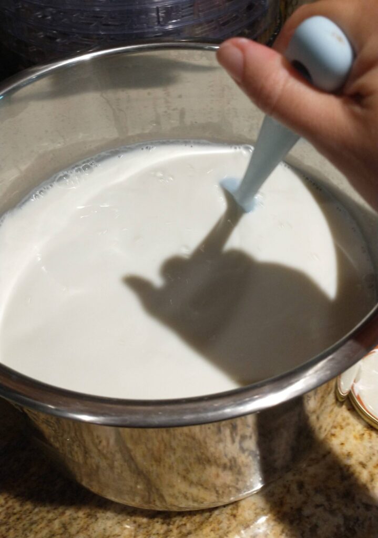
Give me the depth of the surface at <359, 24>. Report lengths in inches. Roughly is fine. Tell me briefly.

From where the picture was taken, the surface at <359, 24> is about 20 in away.

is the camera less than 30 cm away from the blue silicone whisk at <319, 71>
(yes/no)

No.

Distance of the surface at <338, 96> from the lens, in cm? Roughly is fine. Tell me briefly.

Looking through the camera, the surface at <338, 96> is about 52 cm away.

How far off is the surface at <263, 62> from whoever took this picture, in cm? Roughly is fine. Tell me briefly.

Measured from the camera, the surface at <263, 62> is 52 cm away.

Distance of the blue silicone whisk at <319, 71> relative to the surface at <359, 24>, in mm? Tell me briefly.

The surface at <359, 24> and the blue silicone whisk at <319, 71> are 38 mm apart.

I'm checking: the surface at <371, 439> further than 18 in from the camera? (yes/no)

Yes.

